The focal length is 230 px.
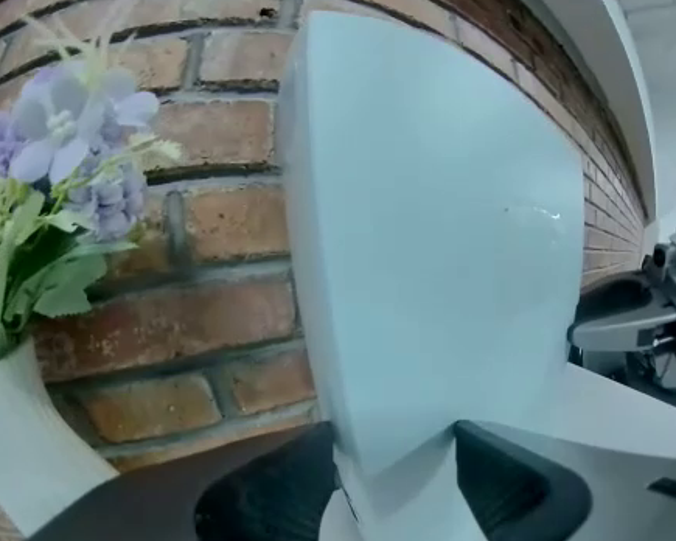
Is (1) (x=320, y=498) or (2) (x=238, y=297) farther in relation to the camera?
(2) (x=238, y=297)

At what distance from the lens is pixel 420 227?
73 mm

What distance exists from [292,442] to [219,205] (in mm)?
142

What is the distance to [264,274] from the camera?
0.538 feet

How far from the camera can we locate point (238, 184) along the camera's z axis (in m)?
0.153

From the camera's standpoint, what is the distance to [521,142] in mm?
89

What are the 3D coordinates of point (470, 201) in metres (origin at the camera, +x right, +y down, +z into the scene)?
(0.049, -0.028, 0.079)

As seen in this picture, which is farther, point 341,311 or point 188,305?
point 188,305

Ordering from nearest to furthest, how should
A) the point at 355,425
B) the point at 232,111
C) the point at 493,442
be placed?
the point at 493,442
the point at 355,425
the point at 232,111

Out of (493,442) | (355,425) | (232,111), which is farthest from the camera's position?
(232,111)

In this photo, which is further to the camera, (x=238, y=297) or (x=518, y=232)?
(x=238, y=297)

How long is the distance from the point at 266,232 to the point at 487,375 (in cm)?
15.6

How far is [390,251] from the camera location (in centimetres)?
7.1

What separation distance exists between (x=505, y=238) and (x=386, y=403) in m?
0.086

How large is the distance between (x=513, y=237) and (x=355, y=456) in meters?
0.117

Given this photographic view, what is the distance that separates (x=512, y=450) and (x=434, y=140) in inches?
4.04

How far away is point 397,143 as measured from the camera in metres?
0.069

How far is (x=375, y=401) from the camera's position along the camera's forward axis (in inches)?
2.86

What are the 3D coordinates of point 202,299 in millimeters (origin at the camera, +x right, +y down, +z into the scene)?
(-90, 17, 151)

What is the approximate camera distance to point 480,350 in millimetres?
85

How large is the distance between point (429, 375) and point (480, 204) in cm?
7.1

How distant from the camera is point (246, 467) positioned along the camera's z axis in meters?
0.048

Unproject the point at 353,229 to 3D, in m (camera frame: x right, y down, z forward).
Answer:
(0.004, -0.012, 0.068)
